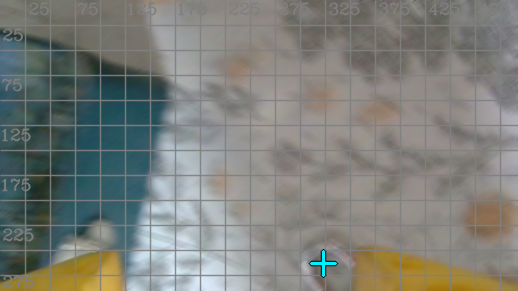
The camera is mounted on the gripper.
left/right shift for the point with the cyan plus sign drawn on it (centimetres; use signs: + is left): -4.5
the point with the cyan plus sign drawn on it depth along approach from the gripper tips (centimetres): 6.7
